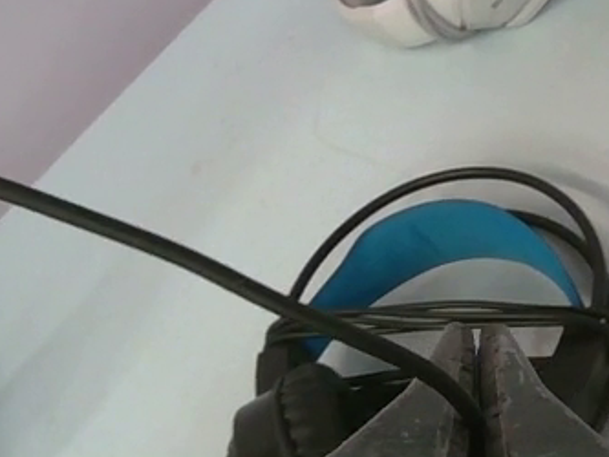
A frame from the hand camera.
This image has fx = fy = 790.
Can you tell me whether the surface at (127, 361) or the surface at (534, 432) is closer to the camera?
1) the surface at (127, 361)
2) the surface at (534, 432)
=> 2)
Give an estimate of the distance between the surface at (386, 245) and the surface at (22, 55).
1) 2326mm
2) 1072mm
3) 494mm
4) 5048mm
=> 3)
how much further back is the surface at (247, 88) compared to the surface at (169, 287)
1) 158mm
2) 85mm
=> 2)
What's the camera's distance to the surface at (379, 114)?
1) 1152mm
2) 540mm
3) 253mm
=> 2)
